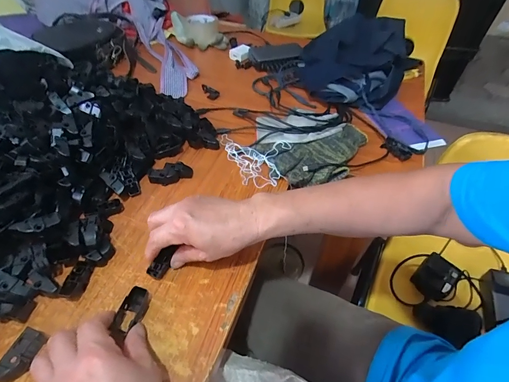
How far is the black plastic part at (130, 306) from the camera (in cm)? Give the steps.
Endpoints: (147, 290), (115, 342)
Physical span ≈ 6.6 cm
Span in pixels = sqrt((147 - 115)^2 + (342 - 290)^2) = 61 px
Focal length ≈ 310 px
Distance = focal length * physical span / span in pixels = 310 * 6.6 / 61 = 33.5 cm
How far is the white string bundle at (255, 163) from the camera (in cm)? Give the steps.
Endpoints: (222, 145), (289, 145)
Physical span ≈ 10.9 cm
Span in pixels = 289 - 222 = 67 px
Distance = focal length * physical span / span in pixels = 310 * 10.9 / 67 = 50.4 cm
